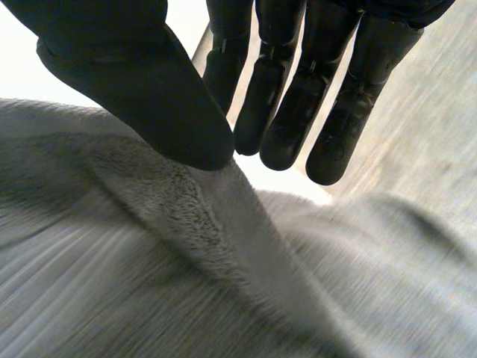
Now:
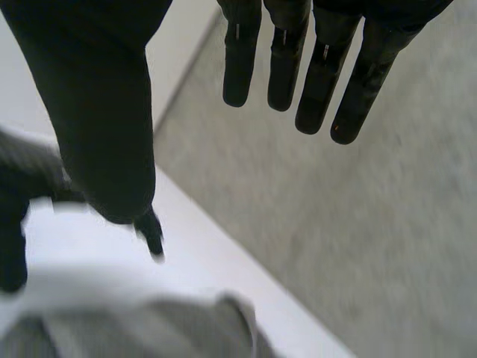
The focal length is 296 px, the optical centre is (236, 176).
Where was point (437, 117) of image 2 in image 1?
out of view
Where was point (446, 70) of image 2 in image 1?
out of view
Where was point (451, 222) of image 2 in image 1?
out of view
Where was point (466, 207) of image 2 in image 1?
out of view
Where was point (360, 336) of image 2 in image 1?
out of view
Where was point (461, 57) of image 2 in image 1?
out of view
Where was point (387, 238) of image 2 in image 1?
out of view
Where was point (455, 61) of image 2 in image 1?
out of view
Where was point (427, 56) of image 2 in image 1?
out of view
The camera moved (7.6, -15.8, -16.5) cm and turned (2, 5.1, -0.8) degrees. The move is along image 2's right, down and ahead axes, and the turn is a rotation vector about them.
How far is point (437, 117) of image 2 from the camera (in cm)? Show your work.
In image 1: out of view, so can't triangulate
Depth: about 58.0 cm
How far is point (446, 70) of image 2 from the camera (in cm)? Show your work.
In image 1: out of view, so can't triangulate
Depth: about 58.0 cm
